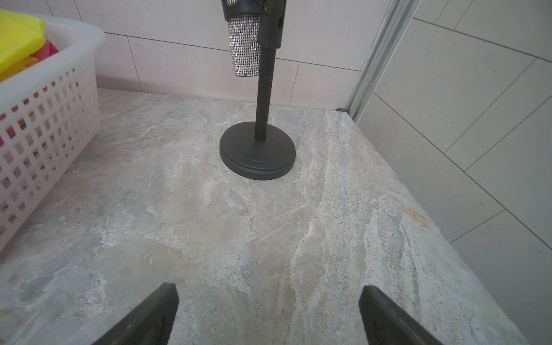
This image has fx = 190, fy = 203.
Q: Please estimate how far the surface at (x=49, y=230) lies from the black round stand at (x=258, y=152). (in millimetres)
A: I'd say 221 millimetres.
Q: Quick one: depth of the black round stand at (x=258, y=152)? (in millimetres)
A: Maybe 269 millimetres.
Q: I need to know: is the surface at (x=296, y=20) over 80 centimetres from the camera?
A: nope
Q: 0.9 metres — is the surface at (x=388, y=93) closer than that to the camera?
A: yep
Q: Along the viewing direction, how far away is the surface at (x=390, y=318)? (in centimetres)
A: It's about 7 centimetres away.
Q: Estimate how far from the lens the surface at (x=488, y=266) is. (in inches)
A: Around 9 inches.
